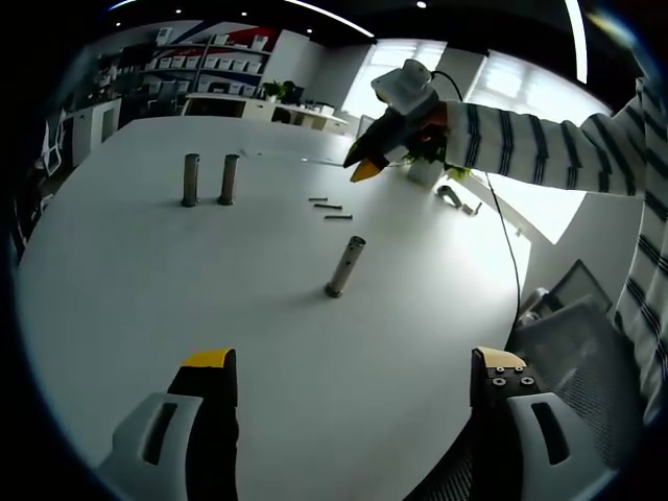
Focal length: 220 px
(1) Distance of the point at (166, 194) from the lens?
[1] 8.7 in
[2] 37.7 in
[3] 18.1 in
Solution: 1
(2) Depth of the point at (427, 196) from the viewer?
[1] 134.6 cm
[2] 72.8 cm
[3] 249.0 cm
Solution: 2
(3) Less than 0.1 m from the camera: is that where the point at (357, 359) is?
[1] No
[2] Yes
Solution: 1
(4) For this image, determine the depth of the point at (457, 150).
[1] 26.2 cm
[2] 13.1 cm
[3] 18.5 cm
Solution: 1
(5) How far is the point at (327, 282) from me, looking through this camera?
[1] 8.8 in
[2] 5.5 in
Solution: 1
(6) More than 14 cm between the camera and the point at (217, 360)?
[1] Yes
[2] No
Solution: 2
